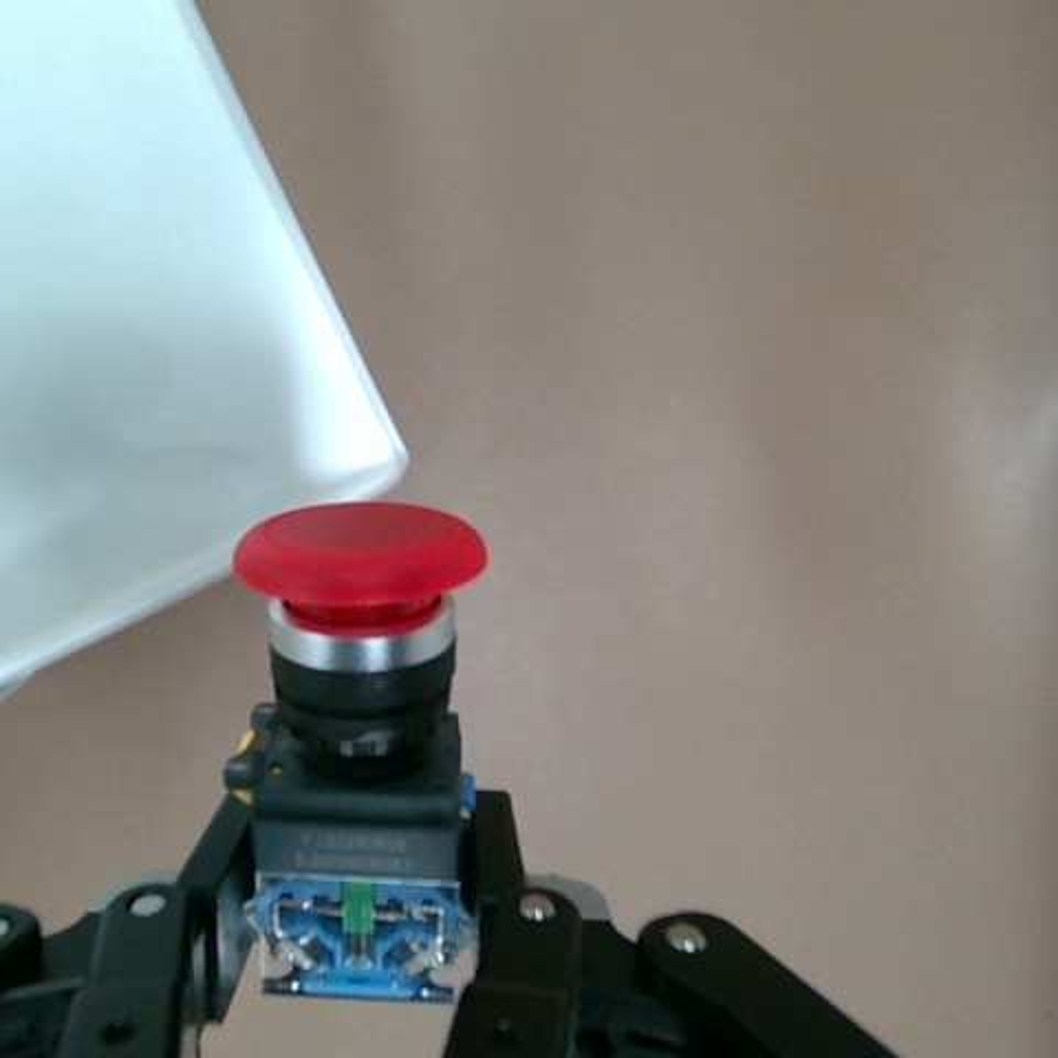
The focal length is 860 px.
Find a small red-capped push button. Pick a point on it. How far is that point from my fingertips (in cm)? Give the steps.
Where the fingertips would meet: at (372, 843), depth ≈ 16.4 cm
Small red-capped push button: at (351, 567), depth ≈ 12.0 cm
Ahead = object depth - fingertip depth = 12.0 - 16.4 = -4.4 cm
Right of the fingertips ≈ 0.0 cm
Down from the fingertips ≈ -5.5 cm
Distance = √(ahead² + right² + down²) = √((-4.4)² + 0.0² + (-5.5)²) = 7.0 cm
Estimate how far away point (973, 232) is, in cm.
44.5
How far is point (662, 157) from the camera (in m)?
0.425
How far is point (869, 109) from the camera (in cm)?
43.5
